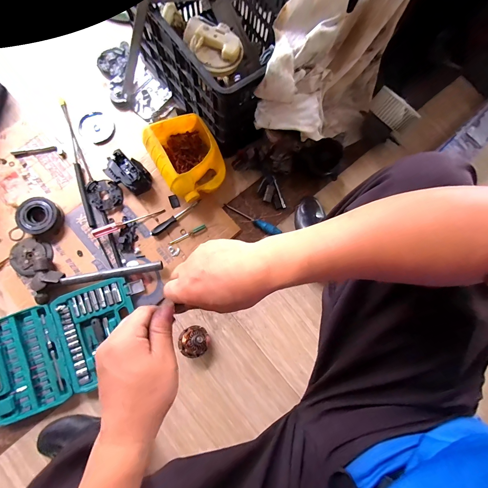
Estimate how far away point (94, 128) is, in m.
0.789
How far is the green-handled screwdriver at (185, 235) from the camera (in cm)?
74.7
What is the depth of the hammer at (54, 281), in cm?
68.7
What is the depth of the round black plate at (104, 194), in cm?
74.4
